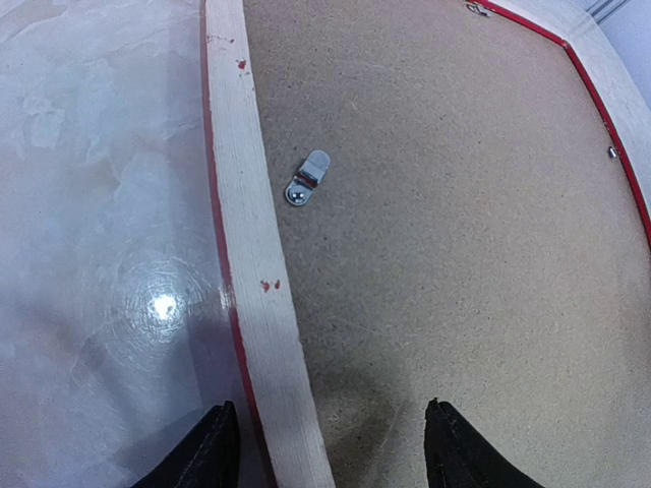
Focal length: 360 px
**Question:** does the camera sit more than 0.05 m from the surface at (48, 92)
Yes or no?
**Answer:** yes

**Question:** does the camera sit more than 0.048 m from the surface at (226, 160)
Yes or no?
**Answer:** yes

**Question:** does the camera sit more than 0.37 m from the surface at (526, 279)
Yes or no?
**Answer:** no

